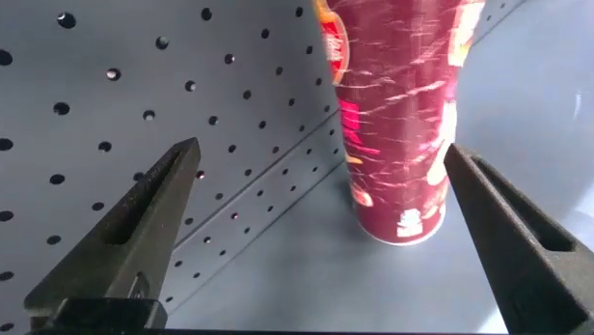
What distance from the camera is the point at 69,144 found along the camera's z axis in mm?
134

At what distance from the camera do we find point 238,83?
0.173m

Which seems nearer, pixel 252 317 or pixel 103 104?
pixel 103 104

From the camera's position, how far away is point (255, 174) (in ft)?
0.714

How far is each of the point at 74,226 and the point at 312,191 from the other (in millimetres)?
169

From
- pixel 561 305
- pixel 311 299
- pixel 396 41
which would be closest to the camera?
pixel 561 305

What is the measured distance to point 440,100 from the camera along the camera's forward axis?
0.457ft

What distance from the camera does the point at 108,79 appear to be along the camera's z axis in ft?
0.431

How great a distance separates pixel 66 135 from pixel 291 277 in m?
0.165

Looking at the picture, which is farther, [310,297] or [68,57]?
[310,297]

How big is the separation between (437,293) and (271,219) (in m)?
0.130

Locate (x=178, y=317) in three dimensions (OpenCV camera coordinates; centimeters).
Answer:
(-8.6, 11.0, 22.9)

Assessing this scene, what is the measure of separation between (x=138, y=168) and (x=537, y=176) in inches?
10.80

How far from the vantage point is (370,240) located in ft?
0.768

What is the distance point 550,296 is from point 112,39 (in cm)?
16.4

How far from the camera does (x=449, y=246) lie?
21.9cm

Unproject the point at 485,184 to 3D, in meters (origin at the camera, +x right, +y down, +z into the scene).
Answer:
(0.060, 0.006, 0.099)

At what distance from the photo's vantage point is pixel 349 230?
24.3 cm

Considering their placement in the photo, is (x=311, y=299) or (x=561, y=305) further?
(x=311, y=299)

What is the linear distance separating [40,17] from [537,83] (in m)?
0.364

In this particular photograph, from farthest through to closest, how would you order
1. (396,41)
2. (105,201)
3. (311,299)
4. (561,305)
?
(311,299), (105,201), (396,41), (561,305)

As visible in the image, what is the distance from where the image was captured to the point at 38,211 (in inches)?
5.49

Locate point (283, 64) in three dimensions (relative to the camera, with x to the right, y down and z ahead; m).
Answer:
(-0.008, -0.061, 0.186)
